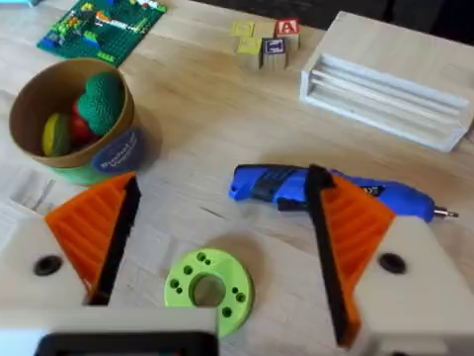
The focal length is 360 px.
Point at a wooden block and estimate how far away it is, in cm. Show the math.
Location: (249, 49)
Opposite edges: (249, 38), (249, 68)
Size in the image = 68 − 38 = 30 px
Physical size ≈ 4.5 cm
Distance from the camera = focal length × physical size ÷ size in the image = 360 × 4.5 ÷ 30 = 54.0 cm
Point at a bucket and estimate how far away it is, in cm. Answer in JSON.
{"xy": [49, 94], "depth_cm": 45.9}
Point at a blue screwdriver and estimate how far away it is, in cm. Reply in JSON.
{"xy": [271, 183], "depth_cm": 40.6}
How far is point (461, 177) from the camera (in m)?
0.422
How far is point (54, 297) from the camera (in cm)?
10.5
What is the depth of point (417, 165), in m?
0.437
